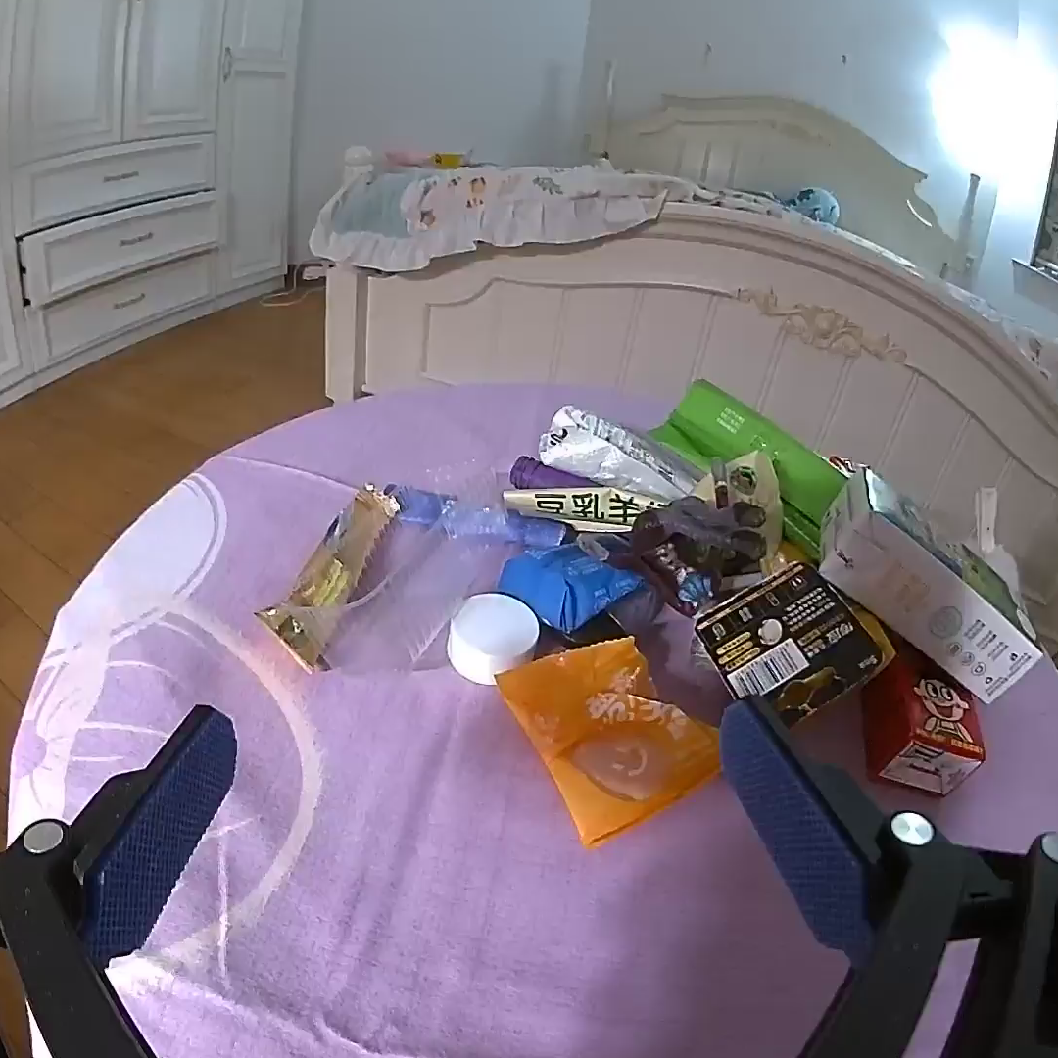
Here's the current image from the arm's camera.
Prompt: Do you have the barcode in sight?
Response: yes

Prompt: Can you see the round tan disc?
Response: no

Prompt: Locate a blue packet and estimate the distance from the camera (cm). Not visible? Then just say 'NOT_FOUND'.
Response: (566, 587), 23 cm

